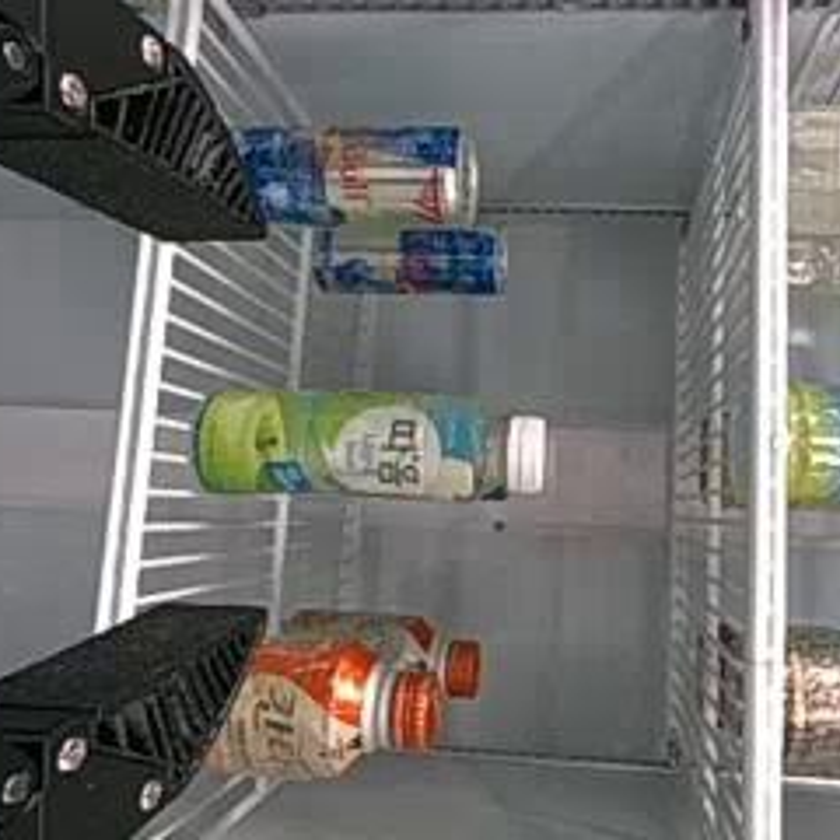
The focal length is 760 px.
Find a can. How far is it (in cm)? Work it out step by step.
Position in the image: (337, 176)
Endpoints: (360, 127), (360, 222)
Span in pixels = 222 - 127 = 95 px
Physical span ≈ 4.7 cm
Distance = focal length × physical span / span in pixels = 760 × 4.7 / 95 = 37.6 cm
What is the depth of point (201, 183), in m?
0.16
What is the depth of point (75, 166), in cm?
13.8
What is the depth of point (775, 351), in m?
0.32
